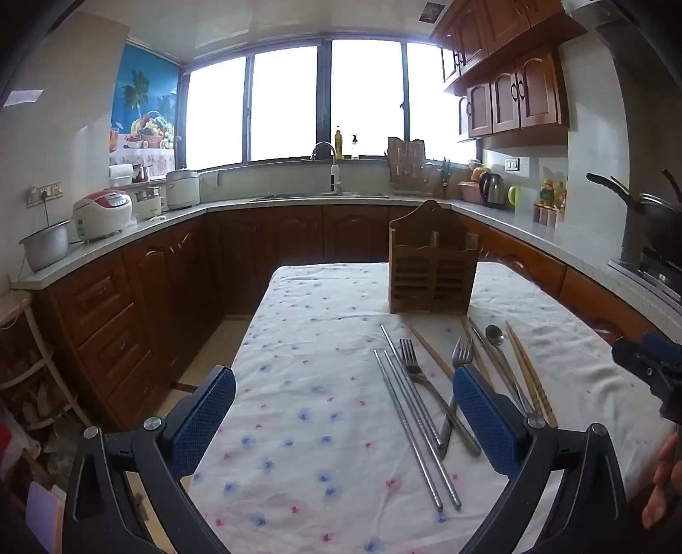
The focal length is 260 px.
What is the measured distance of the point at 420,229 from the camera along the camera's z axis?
36.1cm

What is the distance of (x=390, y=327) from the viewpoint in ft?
1.09

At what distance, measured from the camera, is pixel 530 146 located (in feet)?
3.72

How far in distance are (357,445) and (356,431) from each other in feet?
0.05

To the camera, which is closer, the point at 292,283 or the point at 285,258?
the point at 292,283

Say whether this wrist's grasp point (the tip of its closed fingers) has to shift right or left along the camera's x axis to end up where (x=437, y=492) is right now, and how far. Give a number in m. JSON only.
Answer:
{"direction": "right", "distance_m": 0.063}

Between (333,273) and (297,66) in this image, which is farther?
(297,66)

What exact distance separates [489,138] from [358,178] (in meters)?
0.97

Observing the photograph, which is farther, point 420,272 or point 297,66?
point 297,66

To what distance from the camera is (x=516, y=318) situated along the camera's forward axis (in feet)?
1.07

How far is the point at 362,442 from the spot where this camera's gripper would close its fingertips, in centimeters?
9.6

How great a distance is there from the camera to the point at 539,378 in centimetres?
21.5

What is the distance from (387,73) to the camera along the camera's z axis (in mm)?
1464

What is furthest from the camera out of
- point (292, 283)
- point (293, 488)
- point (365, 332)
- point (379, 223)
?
point (379, 223)

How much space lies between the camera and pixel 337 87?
60.86 inches

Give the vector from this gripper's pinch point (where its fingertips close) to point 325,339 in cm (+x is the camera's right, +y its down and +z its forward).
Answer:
(-2.2, 2.3, 18.3)

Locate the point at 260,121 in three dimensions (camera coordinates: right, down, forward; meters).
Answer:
(-0.653, -1.322, 1.676)

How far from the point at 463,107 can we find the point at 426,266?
1.95 m

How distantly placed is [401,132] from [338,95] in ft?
1.80

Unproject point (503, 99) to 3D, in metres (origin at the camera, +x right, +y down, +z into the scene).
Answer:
(0.839, -1.018, 0.929)

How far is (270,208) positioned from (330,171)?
1.895ft

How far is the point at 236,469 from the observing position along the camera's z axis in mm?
151

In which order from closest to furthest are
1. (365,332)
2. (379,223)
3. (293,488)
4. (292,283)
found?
(293,488) → (365,332) → (292,283) → (379,223)

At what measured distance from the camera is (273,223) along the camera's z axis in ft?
4.53

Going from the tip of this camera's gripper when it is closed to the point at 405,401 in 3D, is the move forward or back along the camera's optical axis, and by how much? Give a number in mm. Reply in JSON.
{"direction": "forward", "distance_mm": 87}

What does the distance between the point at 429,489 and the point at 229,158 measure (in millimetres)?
2262

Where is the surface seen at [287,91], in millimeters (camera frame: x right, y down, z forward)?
(-438, -1526, 1569)
